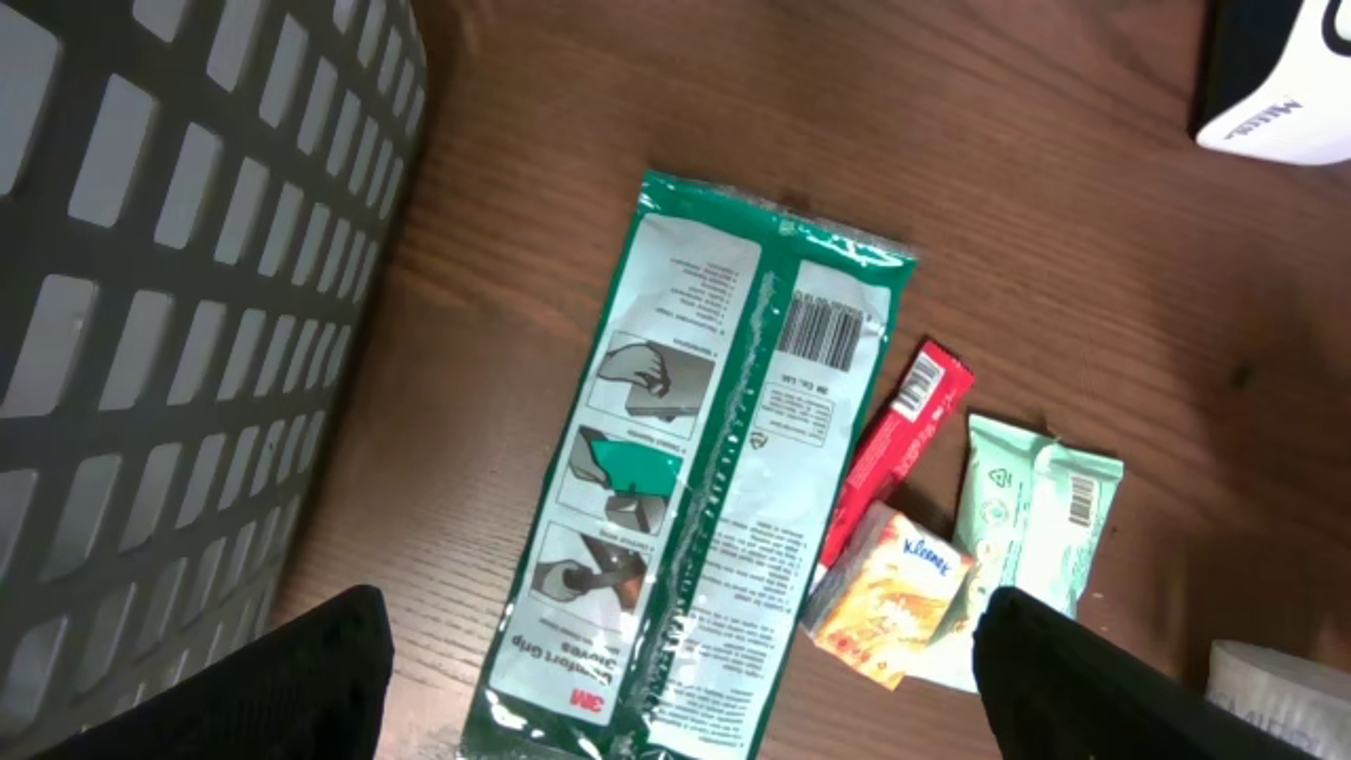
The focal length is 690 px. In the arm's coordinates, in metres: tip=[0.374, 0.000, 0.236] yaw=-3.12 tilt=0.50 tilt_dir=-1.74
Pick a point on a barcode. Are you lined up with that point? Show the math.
Barcode: pixel (824, 326)
Where the gripper would land: (625, 468)
Offset right in the image: about 0.094 m
Offset up in the image: about 0.069 m
Image right, in the arm's axes = (cos(yaw), sin(yaw)) = (cos(-3.12), sin(-3.12)) = (-1.000, -0.022)
Image up, in the arm's axes = (-sin(yaw), cos(yaw)) = (0.022, -1.000)
Move = offset right * image right + offset up * image up = 0.094 * (-1.000, -0.022) + 0.069 * (0.022, -1.000) = (-0.092, -0.071) m
Goal = tip + move = (0.374, 0.000) + (-0.092, -0.071) = (0.282, -0.071) m
Distance to move = sqrt((-0.092)^2 + (-0.071)^2) = 0.116 m
Lined up (within 0.02 m)? 0.116 >= 0.02, so no
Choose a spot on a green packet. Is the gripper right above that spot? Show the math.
Green packet: pixel (748, 319)
Where the gripper would land: (625, 468)
Offset right in the image: about 0.057 m
Offset up in the image: about 0.072 m
Image right, in the arm's axes = (cos(yaw), sin(yaw)) = (cos(-3.12), sin(-3.12)) = (-1.000, -0.022)
Image up, in the arm's axes = (-sin(yaw), cos(yaw)) = (0.022, -1.000)
Move = offset right * image right + offset up * image up = 0.057 * (-1.000, -0.022) + 0.072 * (0.022, -1.000) = (-0.055, -0.073) m
Goal = tip + move = (0.374, 0.000) + (-0.055, -0.073) = (0.319, -0.073) m
Distance to move = sqrt((-0.055)^2 + (-0.073)^2) = 0.091 m
Lined up (within 0.02 m)? 0.091 >= 0.02, so no
